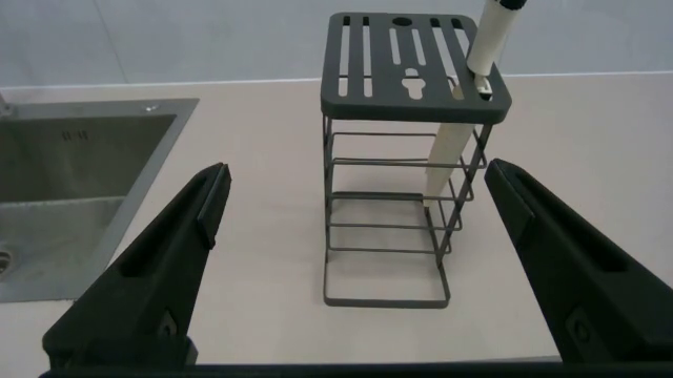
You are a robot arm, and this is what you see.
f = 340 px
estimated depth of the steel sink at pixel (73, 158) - 58.9cm.
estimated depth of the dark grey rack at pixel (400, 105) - 18.3cm.
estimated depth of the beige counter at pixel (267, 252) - 35.9cm.
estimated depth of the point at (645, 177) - 45.8cm.
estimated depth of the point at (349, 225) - 36.4cm.
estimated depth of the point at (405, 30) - 24.4cm.
